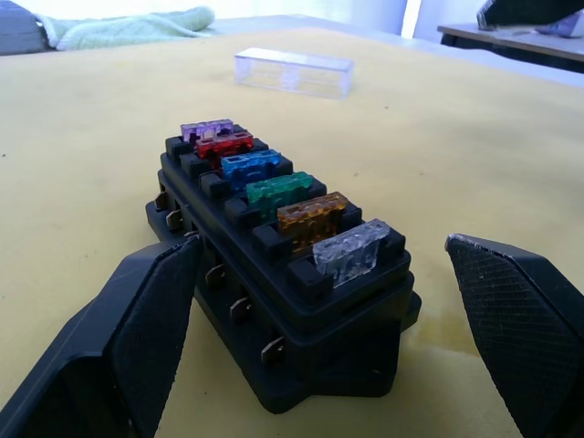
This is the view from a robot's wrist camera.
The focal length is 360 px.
Reading the image from its right edge, does the small purplish blade-type fuse at pixel (x=345, y=255) come later than the blue fuse at pixel (x=244, y=169)? Format: JSON

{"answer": "no"}

Scanning the picture left to right like English text, which would you reach first, the red fuse at pixel (x=215, y=148) or the small purplish blade-type fuse at pixel (x=345, y=255)? Format: JSON

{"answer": "the red fuse"}

